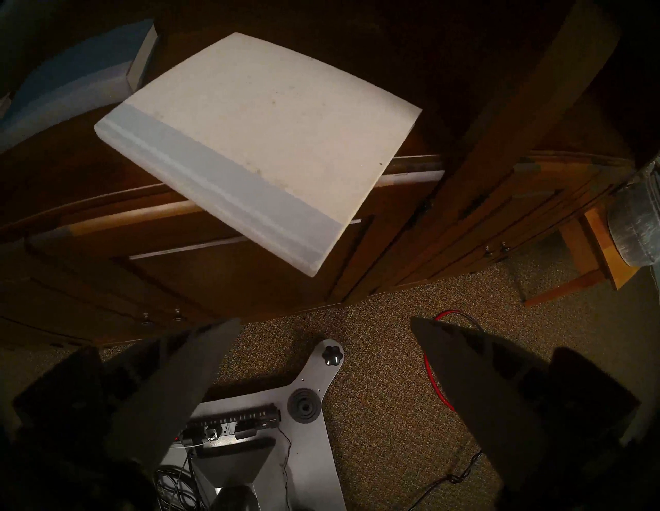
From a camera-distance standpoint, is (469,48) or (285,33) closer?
(469,48)

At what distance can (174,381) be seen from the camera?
67 millimetres

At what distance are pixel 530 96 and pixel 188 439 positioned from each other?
0.915 metres

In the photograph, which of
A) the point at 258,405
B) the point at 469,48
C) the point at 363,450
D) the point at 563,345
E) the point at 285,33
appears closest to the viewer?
the point at 469,48

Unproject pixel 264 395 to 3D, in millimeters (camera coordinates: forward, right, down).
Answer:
(715, -183, 427)

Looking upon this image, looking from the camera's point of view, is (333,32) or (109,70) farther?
(333,32)

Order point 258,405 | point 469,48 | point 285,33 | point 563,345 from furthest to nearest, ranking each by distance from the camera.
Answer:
point 563,345 → point 258,405 → point 285,33 → point 469,48

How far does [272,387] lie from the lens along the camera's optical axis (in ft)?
2.656

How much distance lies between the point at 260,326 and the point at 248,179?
0.791m

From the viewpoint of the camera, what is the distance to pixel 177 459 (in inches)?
23.36

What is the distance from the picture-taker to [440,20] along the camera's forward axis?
21.1 centimetres

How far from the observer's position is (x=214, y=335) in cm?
8.7

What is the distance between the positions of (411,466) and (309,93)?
1.080 m

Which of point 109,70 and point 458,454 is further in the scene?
point 458,454

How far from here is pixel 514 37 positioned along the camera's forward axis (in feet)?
0.456

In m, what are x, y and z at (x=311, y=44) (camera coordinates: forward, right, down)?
(0.288, -0.019, -0.268)

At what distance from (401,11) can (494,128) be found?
0.748ft

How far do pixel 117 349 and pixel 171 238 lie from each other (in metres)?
0.882

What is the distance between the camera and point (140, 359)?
0.213ft

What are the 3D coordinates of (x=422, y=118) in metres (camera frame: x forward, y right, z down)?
(0.250, 0.103, -0.143)

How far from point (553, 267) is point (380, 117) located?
4.781 ft

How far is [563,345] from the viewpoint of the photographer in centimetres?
97.6

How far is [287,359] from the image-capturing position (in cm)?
84.8
